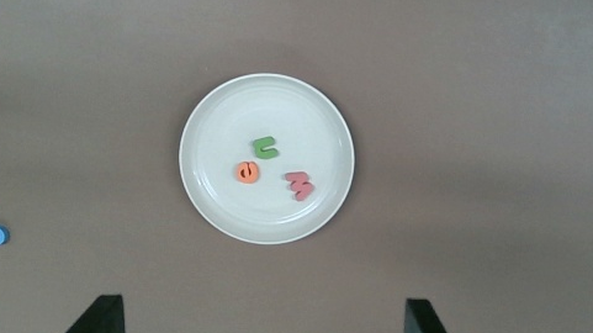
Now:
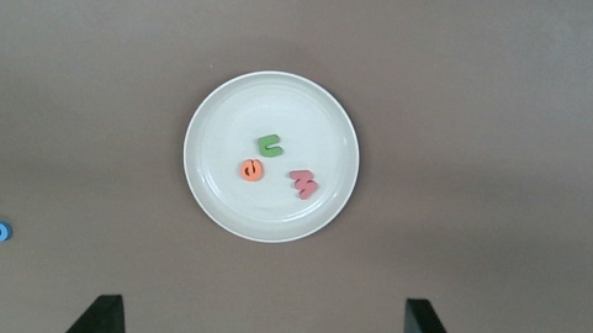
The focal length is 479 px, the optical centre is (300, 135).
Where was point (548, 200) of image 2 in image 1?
[543, 200]
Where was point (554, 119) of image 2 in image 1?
[548, 119]
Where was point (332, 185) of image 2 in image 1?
[327, 187]
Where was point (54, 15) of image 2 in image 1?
[50, 19]
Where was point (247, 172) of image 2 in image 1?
[243, 174]
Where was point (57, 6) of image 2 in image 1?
[52, 11]
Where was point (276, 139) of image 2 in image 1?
[272, 141]
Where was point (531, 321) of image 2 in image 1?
[528, 321]
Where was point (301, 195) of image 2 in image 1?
[297, 197]
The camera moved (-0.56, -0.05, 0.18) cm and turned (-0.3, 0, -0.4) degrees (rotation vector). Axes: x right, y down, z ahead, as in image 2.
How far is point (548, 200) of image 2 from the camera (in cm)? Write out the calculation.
Same point in image 1: (543, 200)
Lens distortion: small
Without the rotation = (543, 200) rotated by (0.3, 0, 0.4) degrees = (542, 199)
Parallax in x = 542 - 548 = -6 px, too small to triangulate
Depth: about 55.9 cm
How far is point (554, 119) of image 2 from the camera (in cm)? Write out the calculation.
Same point in image 1: (548, 119)
Lens distortion: small
Without the rotation = (548, 119) rotated by (0.3, 0, 0.4) degrees = (548, 118)
Parallax in x = 548 - 554 = -6 px, too small to triangulate
Depth: about 54.3 cm
